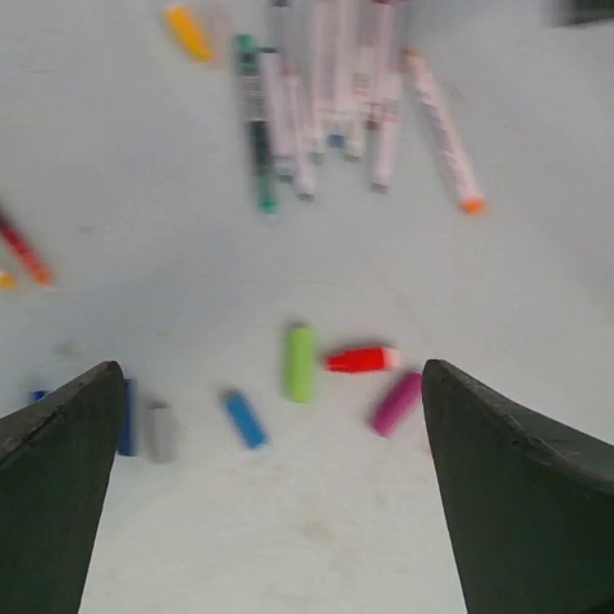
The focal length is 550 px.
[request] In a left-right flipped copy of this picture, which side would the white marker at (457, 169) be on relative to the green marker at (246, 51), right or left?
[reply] Left.
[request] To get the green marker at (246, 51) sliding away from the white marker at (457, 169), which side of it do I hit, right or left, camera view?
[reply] Right.
